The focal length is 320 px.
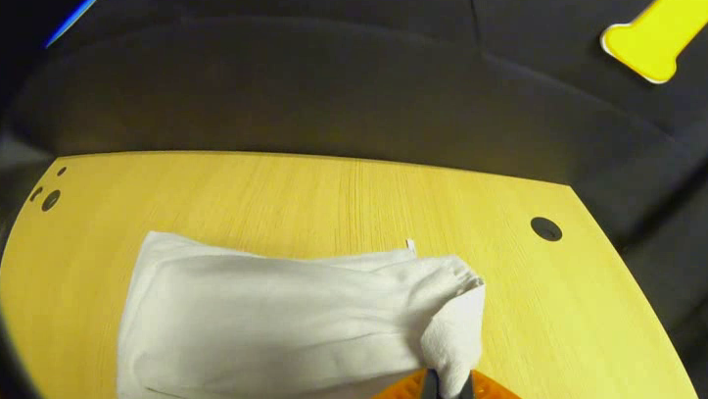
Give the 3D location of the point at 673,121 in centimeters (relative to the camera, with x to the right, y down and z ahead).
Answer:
(50.0, -18.1, 30.2)

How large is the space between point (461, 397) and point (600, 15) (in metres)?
0.435

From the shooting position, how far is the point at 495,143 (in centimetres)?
42.8

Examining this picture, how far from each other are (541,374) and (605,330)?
0.452ft

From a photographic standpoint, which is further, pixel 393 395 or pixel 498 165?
pixel 498 165

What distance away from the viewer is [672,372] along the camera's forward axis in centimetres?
19.4

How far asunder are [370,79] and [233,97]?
0.180m

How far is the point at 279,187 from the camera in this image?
444 millimetres

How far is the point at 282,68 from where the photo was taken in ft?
1.119

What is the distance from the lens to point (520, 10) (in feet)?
0.820

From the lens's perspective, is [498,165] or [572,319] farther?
[498,165]

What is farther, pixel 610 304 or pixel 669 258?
pixel 669 258

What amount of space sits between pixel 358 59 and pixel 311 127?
0.134 metres

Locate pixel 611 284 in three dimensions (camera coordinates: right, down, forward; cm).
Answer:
(37.2, 13.9, 32.9)

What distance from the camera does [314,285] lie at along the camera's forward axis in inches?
8.95

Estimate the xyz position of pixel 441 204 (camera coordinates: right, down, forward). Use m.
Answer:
(0.124, 0.007, 0.437)

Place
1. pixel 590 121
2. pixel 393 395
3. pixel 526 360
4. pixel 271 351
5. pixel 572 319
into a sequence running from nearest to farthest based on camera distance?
1. pixel 393 395
2. pixel 271 351
3. pixel 526 360
4. pixel 572 319
5. pixel 590 121

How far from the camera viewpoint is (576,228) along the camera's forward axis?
42.0 cm

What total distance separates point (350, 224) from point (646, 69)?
1.581 ft

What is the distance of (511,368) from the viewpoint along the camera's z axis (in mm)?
240

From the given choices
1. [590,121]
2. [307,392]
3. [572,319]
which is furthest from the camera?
[590,121]

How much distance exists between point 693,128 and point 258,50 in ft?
2.290

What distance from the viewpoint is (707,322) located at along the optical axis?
326mm
